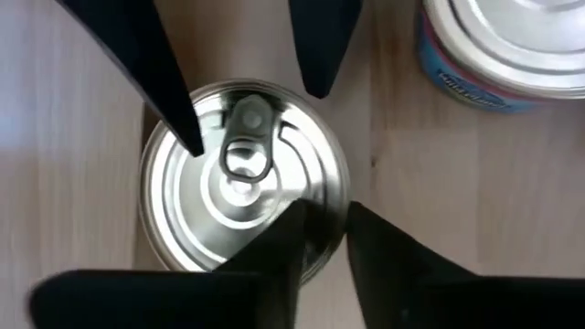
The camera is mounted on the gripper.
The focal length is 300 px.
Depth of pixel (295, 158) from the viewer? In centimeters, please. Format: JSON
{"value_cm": 10.3}
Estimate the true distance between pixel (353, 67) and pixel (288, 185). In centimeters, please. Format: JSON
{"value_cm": 6.1}
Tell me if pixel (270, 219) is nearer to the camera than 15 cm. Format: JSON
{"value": true}
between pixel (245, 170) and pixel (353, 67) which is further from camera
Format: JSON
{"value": "pixel (353, 67)"}
